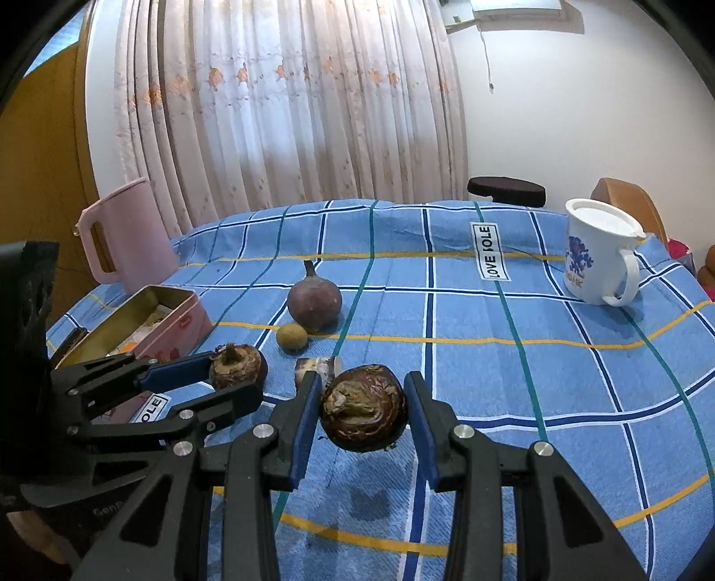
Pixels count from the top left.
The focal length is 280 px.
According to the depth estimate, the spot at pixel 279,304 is 29.8 centimeters from the camera.
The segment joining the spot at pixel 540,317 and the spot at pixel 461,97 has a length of 245.7 centimeters.
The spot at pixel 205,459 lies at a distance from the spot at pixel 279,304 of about 24.3 centimeters.
